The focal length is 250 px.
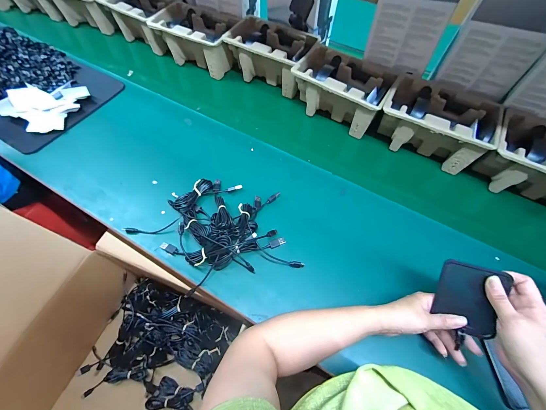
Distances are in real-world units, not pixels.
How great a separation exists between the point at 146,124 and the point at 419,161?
69.1cm

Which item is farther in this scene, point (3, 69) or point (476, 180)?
point (3, 69)

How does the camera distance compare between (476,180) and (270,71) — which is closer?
(476,180)

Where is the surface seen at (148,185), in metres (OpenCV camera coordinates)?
(-0.273, -0.042, 0.550)

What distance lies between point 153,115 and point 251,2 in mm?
450

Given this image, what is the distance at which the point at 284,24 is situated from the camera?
0.696 meters

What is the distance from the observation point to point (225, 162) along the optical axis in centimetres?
59.2

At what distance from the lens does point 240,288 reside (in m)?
0.445

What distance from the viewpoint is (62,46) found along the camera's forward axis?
99.5cm

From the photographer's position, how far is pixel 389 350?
1.310 ft

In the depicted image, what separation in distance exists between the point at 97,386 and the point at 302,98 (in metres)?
0.886

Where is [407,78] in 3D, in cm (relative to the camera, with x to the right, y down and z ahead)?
(30.3, -28.6, 56.5)

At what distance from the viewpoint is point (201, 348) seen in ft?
2.047

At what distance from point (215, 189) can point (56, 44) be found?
3.476ft

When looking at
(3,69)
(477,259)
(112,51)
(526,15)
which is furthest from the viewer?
(112,51)

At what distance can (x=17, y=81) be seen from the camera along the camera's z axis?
0.675 metres

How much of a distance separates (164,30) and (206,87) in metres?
0.173

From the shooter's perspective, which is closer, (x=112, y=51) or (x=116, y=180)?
(x=116, y=180)

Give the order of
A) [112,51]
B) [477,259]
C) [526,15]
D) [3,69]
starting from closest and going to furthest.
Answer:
[477,259] → [526,15] → [3,69] → [112,51]

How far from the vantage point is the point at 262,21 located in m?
0.692

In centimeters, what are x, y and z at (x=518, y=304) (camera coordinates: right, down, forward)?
(31.8, 12.8, 32.4)

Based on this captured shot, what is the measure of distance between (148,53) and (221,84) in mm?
294

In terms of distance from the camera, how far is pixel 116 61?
3.027 ft
